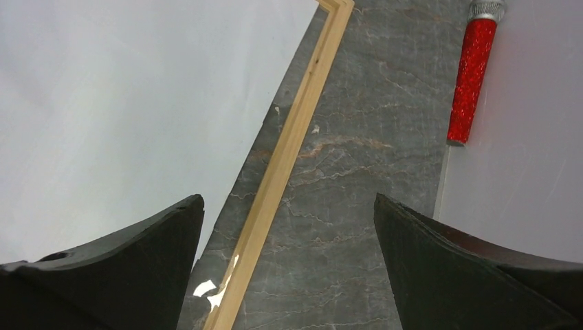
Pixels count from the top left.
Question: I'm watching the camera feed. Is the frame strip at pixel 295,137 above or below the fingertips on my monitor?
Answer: above

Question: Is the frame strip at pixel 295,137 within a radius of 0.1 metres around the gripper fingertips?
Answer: no

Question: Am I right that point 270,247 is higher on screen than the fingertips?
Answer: no

